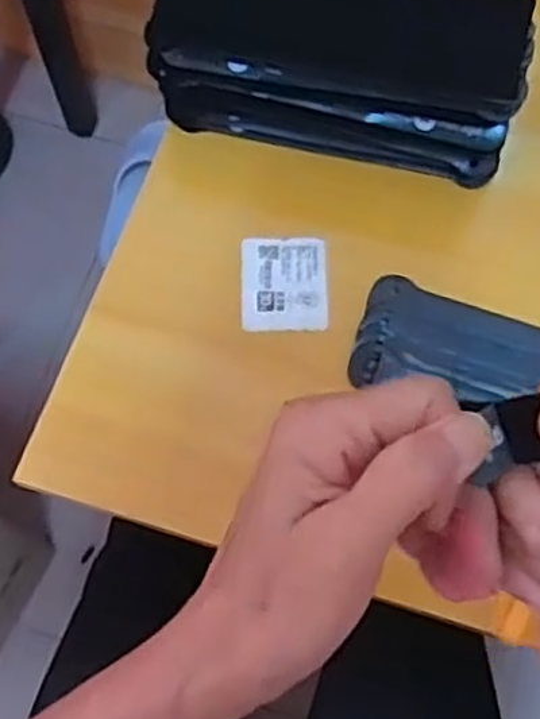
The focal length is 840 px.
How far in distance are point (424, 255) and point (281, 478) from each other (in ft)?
1.14

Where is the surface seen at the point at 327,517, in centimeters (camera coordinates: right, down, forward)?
(1.5, 4.2, 22.5)

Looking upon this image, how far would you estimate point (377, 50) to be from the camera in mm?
475

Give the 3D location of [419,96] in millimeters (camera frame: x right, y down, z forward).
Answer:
(85, -149, 477)

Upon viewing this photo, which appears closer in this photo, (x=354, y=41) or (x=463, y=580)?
(x=463, y=580)

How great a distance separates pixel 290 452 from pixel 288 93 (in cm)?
31.3

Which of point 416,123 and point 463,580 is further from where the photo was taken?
point 416,123

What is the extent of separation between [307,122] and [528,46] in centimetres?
13.2

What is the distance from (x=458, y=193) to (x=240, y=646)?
0.41 metres

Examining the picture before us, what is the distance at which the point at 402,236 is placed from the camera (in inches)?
21.90

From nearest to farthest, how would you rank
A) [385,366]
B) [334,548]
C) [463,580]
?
[334,548] < [463,580] < [385,366]

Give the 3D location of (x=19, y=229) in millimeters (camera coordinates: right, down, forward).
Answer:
(-320, -166, 1089)

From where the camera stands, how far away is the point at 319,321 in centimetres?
48.3

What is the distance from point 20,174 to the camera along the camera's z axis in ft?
3.65

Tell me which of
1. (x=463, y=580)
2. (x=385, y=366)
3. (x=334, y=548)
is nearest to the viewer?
(x=334, y=548)

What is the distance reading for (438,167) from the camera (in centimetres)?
50.2

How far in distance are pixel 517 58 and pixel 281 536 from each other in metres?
0.34

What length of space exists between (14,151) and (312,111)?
723 mm

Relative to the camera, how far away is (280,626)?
0.23 metres

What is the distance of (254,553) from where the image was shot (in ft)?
0.76

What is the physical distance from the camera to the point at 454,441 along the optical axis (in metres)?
0.23

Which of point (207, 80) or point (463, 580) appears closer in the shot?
point (463, 580)

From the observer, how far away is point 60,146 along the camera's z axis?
1122 mm
